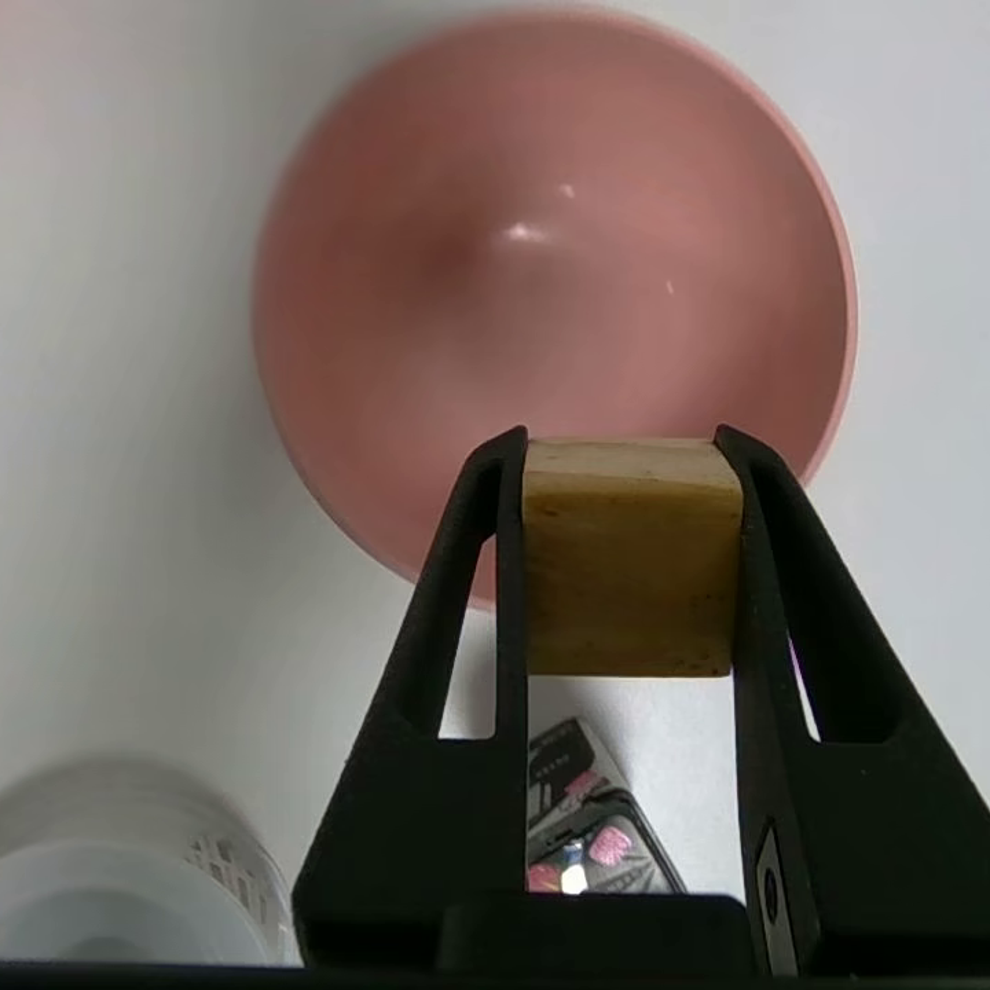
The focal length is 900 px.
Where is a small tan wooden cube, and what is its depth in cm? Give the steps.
Location: (631, 499)
Edge pixels: (632, 442), (632, 675)
Span in pixels = 675 - 442 = 233 px
True span: about 2.9 cm
Distance from the camera = focal length * true span / span in pixels = 900 * 2.9 / 233 = 11.2 cm
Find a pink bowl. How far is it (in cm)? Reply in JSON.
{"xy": [552, 263], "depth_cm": 28.4}
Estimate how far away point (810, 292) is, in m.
0.239
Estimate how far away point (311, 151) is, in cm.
21.6
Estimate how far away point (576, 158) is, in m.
0.267
